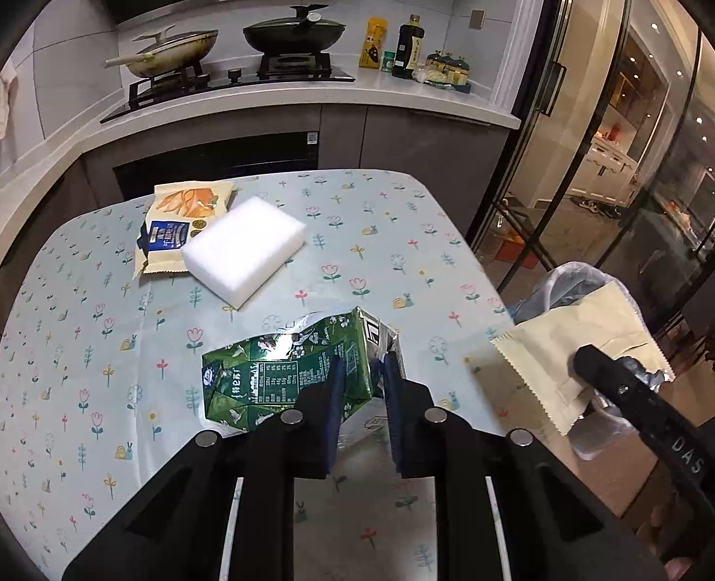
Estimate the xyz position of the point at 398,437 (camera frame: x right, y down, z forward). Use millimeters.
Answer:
(12, 41, 72)

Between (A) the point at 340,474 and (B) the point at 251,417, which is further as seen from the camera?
(A) the point at 340,474

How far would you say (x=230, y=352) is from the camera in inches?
5.87

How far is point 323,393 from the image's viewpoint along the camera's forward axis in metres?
0.091

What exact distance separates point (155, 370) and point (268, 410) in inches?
5.08

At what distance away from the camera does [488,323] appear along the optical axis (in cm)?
24.4

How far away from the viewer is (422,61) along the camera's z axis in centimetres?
90.5

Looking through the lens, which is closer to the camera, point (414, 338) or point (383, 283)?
point (414, 338)

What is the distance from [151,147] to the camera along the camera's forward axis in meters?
0.509

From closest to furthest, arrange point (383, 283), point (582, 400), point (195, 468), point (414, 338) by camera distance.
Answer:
point (195, 468), point (582, 400), point (414, 338), point (383, 283)

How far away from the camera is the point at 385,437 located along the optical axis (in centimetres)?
17.5

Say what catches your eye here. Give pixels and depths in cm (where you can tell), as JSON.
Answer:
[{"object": "white sponge block", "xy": [244, 246], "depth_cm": 22.6}, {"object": "trash bin", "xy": [574, 275], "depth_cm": 32.3}, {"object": "stove", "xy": [223, 76]}, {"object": "crushed green drink carton", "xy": [269, 376], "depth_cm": 13.9}, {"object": "flowered table", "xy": [385, 229], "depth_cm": 31.3}, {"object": "printed snack bag", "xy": [177, 219], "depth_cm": 25.4}]

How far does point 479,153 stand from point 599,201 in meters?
2.689

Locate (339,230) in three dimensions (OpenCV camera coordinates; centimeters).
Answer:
(-2.0, -6.5, 30.4)

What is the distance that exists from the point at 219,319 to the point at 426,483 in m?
0.204

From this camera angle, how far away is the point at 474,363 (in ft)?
0.711

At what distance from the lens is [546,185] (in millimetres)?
1763

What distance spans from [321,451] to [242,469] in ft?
0.082
